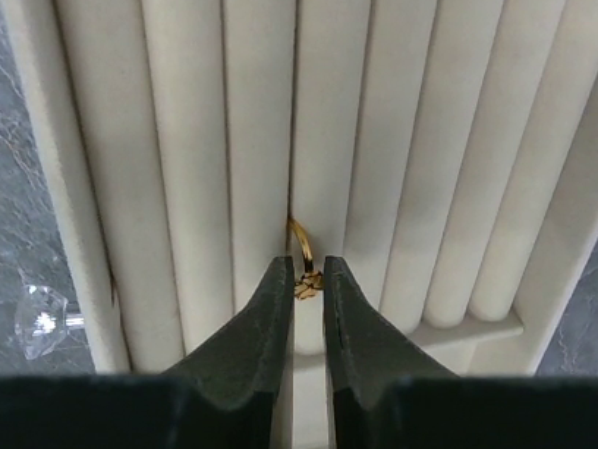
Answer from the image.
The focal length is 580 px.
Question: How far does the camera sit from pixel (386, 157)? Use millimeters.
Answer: about 139 millimeters

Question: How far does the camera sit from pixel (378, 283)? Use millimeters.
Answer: about 169 millimeters

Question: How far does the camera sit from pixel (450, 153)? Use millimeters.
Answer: about 143 millimeters

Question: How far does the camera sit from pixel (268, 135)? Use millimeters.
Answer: about 127 millimeters

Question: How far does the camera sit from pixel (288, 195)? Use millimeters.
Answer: about 143 millimeters

